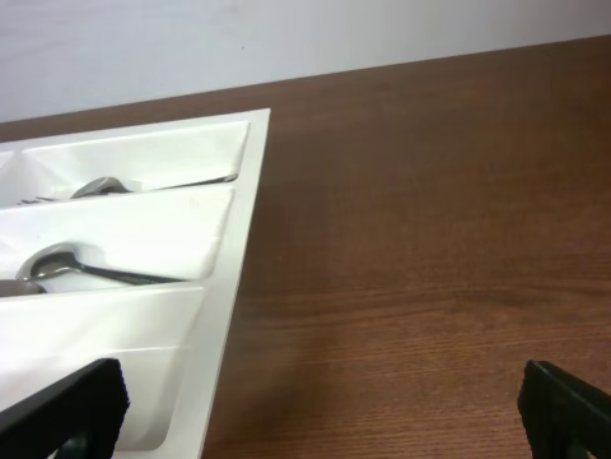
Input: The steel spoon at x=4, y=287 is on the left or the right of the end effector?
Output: left
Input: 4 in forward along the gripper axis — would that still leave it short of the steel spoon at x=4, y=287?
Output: Yes
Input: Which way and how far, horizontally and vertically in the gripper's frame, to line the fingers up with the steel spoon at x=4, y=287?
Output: Left: 9.8 in and down: 4.2 in
